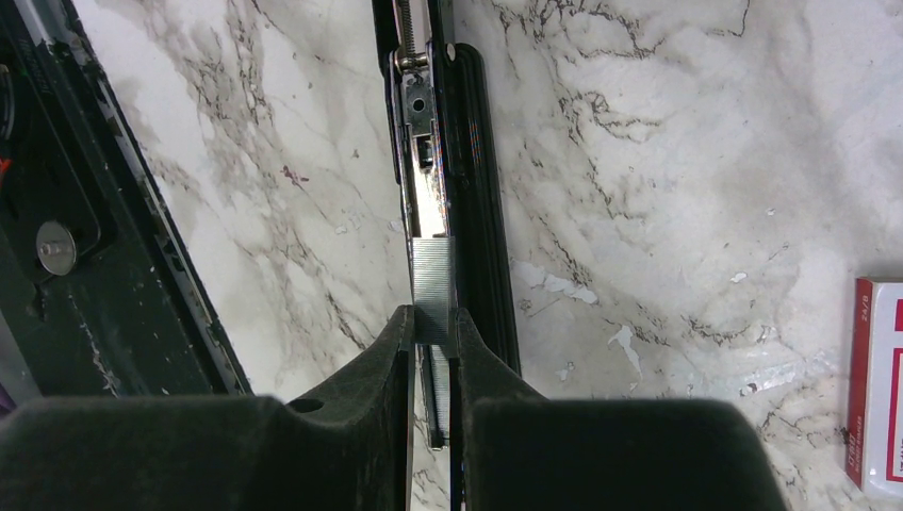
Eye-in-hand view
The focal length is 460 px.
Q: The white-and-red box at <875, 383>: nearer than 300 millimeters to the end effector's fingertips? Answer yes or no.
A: Yes
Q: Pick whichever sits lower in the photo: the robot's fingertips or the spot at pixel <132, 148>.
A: The robot's fingertips
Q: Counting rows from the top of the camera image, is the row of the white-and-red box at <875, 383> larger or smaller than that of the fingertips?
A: Larger
